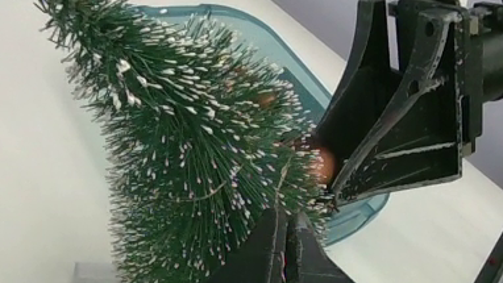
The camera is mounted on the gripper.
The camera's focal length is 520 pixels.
Query: how far forward must the claw go to be level with the tree
Result: 0.017m forward.
Query: How far left/right must the TCP travel to sit in line with the tree?
Result: I'd say 0.018m to the left.
